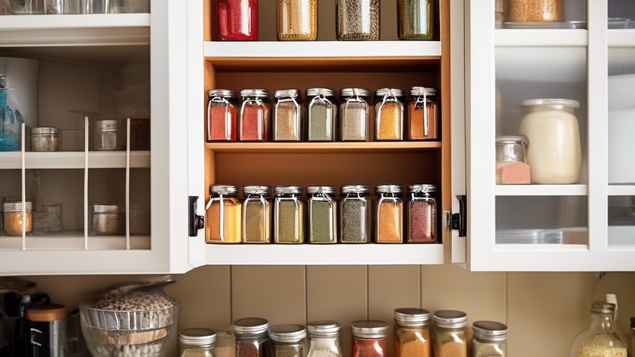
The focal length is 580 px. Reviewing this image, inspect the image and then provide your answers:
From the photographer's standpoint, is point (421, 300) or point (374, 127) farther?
point (421, 300)

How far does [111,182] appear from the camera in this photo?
1.21 metres

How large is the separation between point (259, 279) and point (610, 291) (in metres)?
0.95

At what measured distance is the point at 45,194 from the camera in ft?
4.01

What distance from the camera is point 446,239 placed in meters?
1.30

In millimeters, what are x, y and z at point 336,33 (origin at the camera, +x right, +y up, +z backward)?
(44, 335, -1350)

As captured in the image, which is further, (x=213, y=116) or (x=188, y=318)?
(x=188, y=318)

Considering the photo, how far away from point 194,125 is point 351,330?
0.68m

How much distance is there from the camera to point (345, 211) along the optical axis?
1337 mm

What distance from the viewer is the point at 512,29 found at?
126 centimetres

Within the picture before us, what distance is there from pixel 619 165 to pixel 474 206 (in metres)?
0.33

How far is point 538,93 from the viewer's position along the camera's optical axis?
128cm

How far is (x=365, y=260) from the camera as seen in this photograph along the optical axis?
131 cm

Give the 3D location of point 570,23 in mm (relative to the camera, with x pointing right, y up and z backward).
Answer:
(548, 337, -1267)

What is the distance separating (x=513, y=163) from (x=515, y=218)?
12 cm

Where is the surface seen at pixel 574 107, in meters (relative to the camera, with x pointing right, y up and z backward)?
(0.56, 0.15, -1.27)

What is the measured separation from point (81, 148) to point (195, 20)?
0.37 metres

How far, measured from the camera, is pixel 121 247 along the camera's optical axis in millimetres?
1194

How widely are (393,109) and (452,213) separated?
273 mm

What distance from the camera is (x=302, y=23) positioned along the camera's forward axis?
133 cm

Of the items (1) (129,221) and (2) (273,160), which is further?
(2) (273,160)
